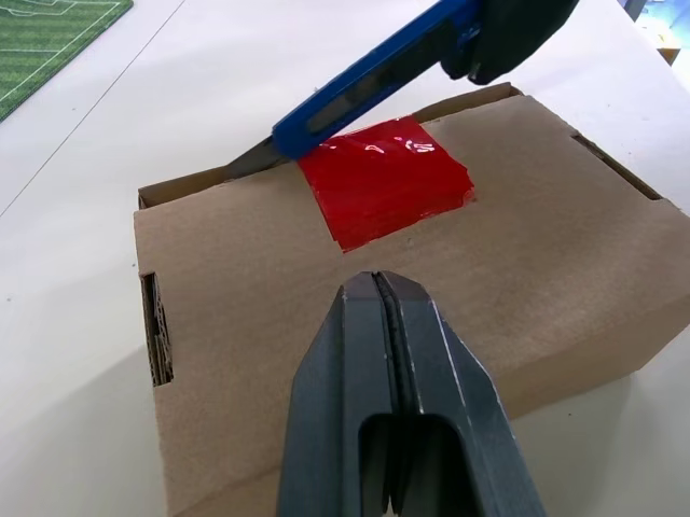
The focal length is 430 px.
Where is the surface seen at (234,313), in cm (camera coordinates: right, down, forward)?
(-2.8, 1.3, 10.7)

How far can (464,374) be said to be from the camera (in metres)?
0.062

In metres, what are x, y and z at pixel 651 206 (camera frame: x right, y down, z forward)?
(0.090, -0.017, 0.123)

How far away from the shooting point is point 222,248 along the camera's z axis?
0.122 metres

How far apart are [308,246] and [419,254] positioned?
1.27 inches

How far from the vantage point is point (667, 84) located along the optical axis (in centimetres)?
31.8

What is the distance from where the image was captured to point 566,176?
13.6 centimetres

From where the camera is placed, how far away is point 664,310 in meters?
0.105

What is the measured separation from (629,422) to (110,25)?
0.535 m

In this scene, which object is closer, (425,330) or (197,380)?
(425,330)

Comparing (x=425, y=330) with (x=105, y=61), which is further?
(x=105, y=61)

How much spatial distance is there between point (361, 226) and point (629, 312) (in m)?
0.070

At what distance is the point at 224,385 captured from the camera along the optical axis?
9.5 cm

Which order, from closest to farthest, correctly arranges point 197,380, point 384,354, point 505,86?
point 384,354
point 197,380
point 505,86

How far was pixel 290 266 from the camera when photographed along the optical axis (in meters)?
0.119

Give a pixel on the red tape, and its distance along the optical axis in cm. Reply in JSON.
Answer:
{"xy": [385, 180], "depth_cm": 12.5}

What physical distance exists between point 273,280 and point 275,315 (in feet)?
0.037

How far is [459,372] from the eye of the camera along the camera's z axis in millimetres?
62
